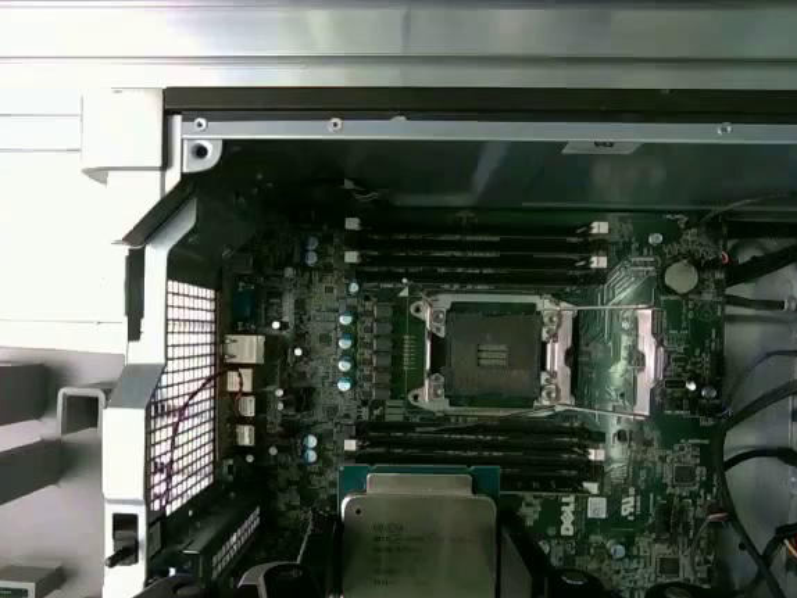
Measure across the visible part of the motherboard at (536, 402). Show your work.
True size ≈ 30.2 cm
Edges: (228, 393), (722, 408)
Apparent size = √((722 - 228)² + (408 - 393)²) = 494 px
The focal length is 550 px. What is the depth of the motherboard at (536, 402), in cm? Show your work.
Depth = focal length × true size / apparent size = 550 × 30.2 / 494 = 33.6 cm
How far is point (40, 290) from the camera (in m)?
0.379
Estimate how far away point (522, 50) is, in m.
0.356
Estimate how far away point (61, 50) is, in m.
0.375
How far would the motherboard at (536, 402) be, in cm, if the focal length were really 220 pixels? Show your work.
Depth = focal length × true size / apparent size = 220 × 30.2 / 494 = 13.4 cm
